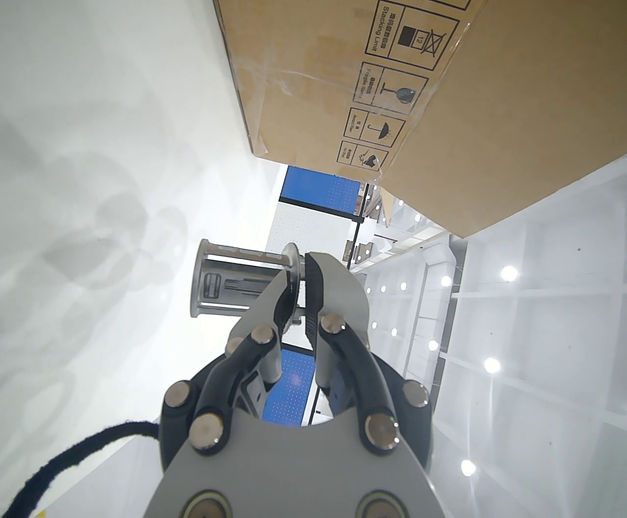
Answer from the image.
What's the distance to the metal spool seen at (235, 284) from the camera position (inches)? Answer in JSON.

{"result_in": 5.1}

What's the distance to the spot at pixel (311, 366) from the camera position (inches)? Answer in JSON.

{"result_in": 87.8}

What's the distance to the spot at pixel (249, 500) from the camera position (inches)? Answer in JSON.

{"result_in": 1.8}

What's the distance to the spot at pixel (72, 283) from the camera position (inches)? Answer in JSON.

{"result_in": 4.2}

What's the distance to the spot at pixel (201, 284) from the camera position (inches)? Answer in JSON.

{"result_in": 4.9}

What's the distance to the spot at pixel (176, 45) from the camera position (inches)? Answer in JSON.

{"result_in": 4.9}

